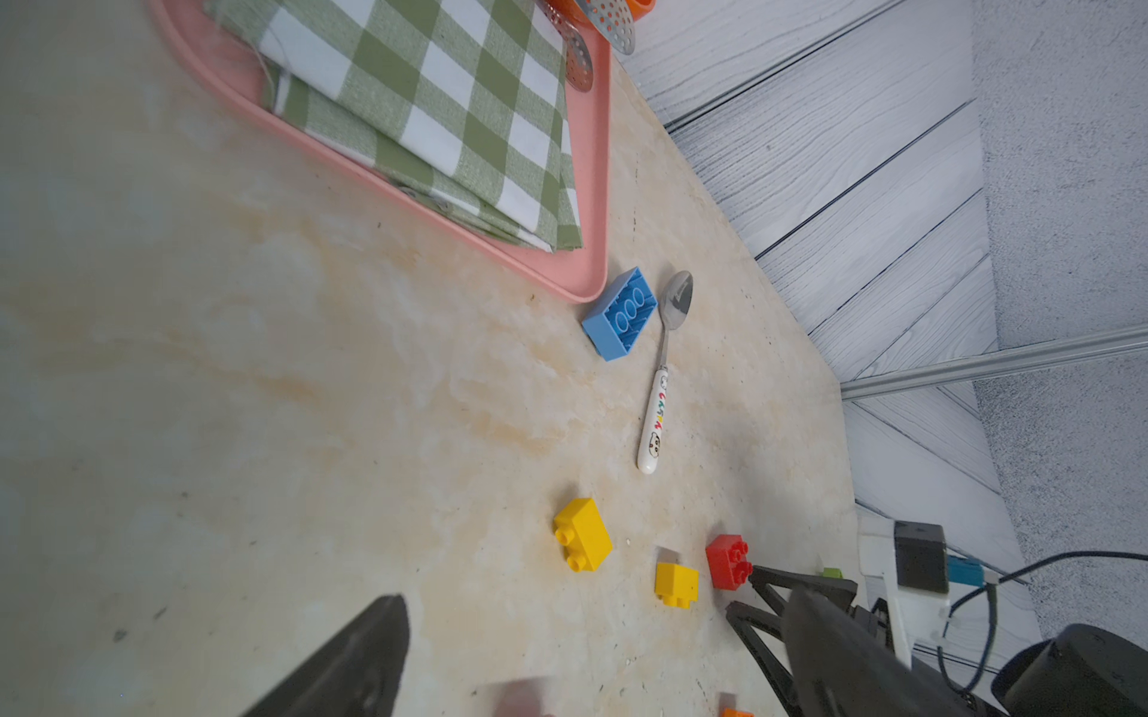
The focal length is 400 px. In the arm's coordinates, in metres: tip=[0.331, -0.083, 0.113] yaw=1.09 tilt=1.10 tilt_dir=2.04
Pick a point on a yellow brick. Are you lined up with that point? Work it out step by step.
Yellow brick: pixel (580, 531)
Spot straight below the gripper: (396, 579)
Error right in the picture ≈ 0.091 m
Error up in the picture ≈ 0.017 m
Picture right, in the arm's axes = (cos(yaw), sin(yaw)) = (cos(1.09), sin(1.09)) = (0.462, 0.887)
Picture up, in the arm's axes = (-sin(yaw), cos(yaw)) = (-0.887, 0.462)
Move = error right × picture right + error up × picture up = 0.091 × (0.462, 0.887) + 0.017 × (-0.887, 0.462) = (0.027, 0.089) m
New position = tip + move = (0.331, -0.083) + (0.027, 0.089) = (0.358, 0.006) m
Length of the move = √(0.027² + 0.089²) = 0.093 m
Lined up (within 0.02 m)? 0.093 ≥ 0.02, so no
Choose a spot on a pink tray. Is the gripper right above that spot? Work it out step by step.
Pink tray: pixel (217, 58)
Spot straight below the gripper: (396, 579)
Error right in the picture ≈ -0.094 m
Error up in the picture ≈ 0.167 m
Picture right, in the arm's axes = (cos(yaw), sin(yaw)) = (cos(1.09), sin(1.09)) = (0.462, 0.887)
Picture up, in the arm's axes = (-sin(yaw), cos(yaw)) = (-0.887, 0.462)
Move = error right × picture right + error up × picture up = -0.094 × (0.462, 0.887) + 0.167 × (-0.887, 0.462) = (-0.192, -0.006) m
New position = tip + move = (0.331, -0.083) + (-0.192, -0.006) = (0.139, -0.089) m
Length of the move = √((-0.192)² + (-0.006)²) = 0.192 m
Lined up (within 0.02 m)? 0.192 ≥ 0.02, so no
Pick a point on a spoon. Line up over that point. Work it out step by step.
Spoon: pixel (679, 290)
Spot straight below the gripper: (396, 579)
Error right in the picture ≈ 0.210 m
Error up in the picture ≈ 0.208 m
Picture right, in the arm's axes = (cos(yaw), sin(yaw)) = (cos(1.09), sin(1.09)) = (0.462, 0.887)
Picture up, in the arm's axes = (-sin(yaw), cos(yaw)) = (-0.887, 0.462)
Move = error right × picture right + error up × picture up = 0.210 × (0.462, 0.887) + 0.208 × (-0.887, 0.462) = (-0.087, 0.282) m
New position = tip + move = (0.331, -0.083) + (-0.087, 0.282) = (0.244, 0.199) m
Length of the move = √((-0.087)² + 0.282²) = 0.295 m
Lined up before moving (within 0.02 m)? 0.295 ≥ 0.02, so no
